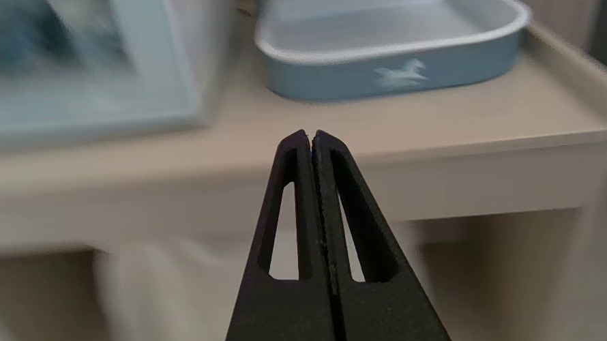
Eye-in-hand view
Prompt: The spot at pixel <225, 264> vs the spot at pixel <271, 134>: how much deeper into the scene is the first?
Response: Roughly 0.185 meters.

Prompt: distance from the spot at pixel <83, 104> to the spot at pixel <225, 264>?
Response: Roughly 0.330 meters.

Prompt: How far does the spot at pixel <468, 51> lie from the point of view of this shot?
Response: Roughly 0.530 meters.

Prompt: Camera-to-spot at pixel <438, 42> range?
Response: Roughly 0.522 meters.

Prompt: Let me know the depth of the spot at pixel <33, 230>.
Response: Roughly 0.533 meters.

